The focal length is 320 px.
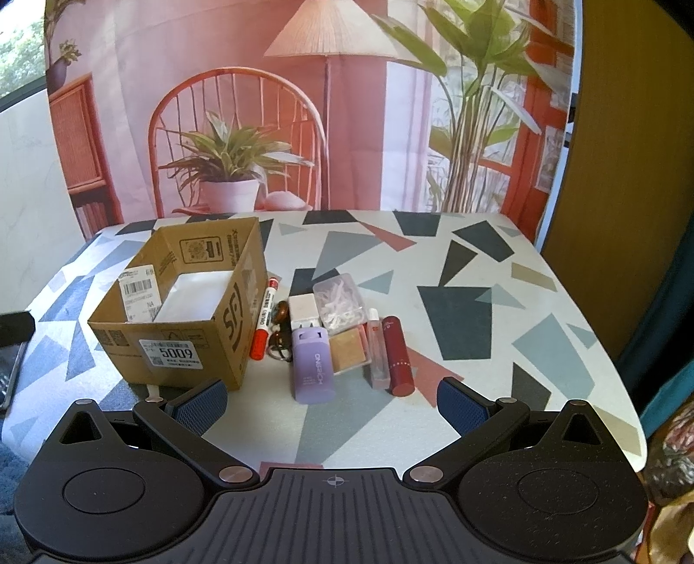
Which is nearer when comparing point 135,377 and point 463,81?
point 135,377

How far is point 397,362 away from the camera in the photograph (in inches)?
12.99

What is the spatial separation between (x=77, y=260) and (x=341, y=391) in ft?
2.167

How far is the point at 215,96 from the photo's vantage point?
0.527 meters

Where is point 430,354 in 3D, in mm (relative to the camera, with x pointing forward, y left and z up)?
(367, -112, -59)

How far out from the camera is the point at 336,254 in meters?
0.543

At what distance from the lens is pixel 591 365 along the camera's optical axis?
329 millimetres

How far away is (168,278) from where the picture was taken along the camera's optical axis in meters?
0.428

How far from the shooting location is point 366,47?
455 mm

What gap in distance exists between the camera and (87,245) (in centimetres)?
61.8

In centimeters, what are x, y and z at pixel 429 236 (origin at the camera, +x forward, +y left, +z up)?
(59.1, -18.1, 12.8)

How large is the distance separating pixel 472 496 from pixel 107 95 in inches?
34.45

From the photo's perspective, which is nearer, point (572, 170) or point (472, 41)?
point (472, 41)

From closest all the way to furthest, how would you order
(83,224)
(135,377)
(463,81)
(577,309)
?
1. (135,377)
2. (577,309)
3. (463,81)
4. (83,224)

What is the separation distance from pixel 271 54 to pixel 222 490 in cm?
66.2

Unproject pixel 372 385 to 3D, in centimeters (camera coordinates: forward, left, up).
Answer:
(32.9, -4.0, -8.5)

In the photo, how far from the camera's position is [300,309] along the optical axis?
39.9 cm

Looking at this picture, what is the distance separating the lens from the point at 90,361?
13.70 inches

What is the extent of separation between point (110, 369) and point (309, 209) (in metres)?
0.516

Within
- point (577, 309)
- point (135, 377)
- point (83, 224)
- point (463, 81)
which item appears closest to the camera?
point (135, 377)

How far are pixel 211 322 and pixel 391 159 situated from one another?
52.1cm

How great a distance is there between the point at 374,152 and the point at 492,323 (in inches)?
16.32

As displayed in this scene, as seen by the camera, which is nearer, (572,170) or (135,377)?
(135,377)
